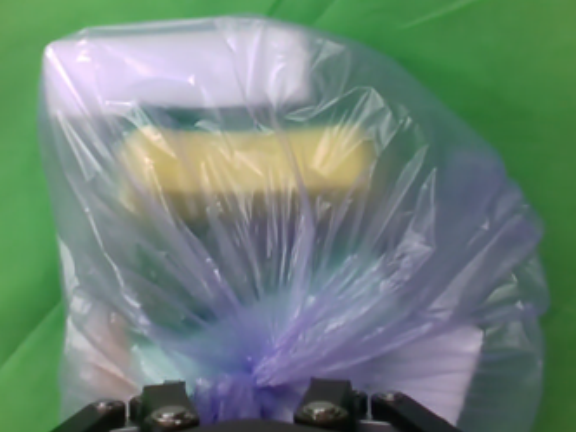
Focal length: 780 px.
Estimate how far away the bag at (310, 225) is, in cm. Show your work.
True size ≈ 18.3 cm
Endpoints: (54, 208), (539, 241)
Apparent size = √((539 - 54)² + (241 - 208)²) = 486 px
Distance from the camera = focal length · true size / apparent size = 780 · 18.3 / 486 = 29.4 cm
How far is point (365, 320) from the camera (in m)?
0.269
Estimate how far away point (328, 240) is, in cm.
27.0
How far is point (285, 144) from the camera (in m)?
0.270
